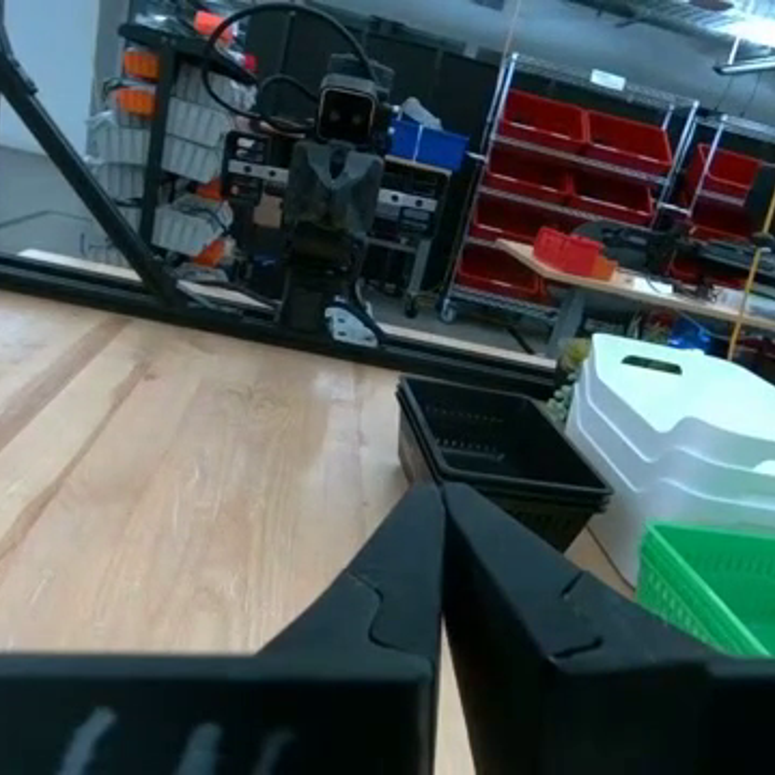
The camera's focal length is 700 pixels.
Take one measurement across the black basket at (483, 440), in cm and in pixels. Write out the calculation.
Real span ≈ 14.8 cm
Edges: (400, 407), (605, 502)
Span in pixels = √((605 - 400)² + (502 - 407)²) = 226 px
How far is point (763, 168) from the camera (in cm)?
353.9
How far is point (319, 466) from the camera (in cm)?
49.7
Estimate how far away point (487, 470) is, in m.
0.535
